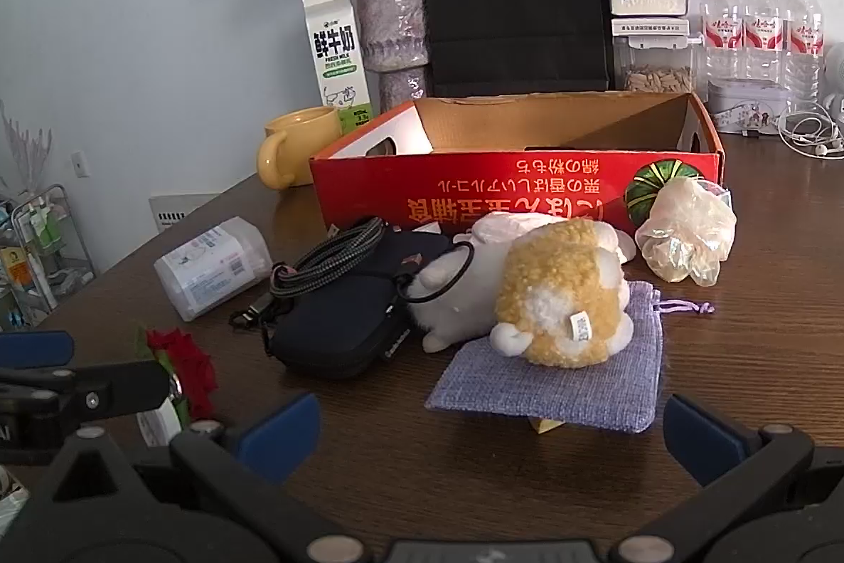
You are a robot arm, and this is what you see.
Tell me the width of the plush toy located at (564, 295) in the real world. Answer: 2.1 inches.
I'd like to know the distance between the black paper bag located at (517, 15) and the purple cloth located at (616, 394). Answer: 23.8 inches.
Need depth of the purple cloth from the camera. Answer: 8.2 inches.
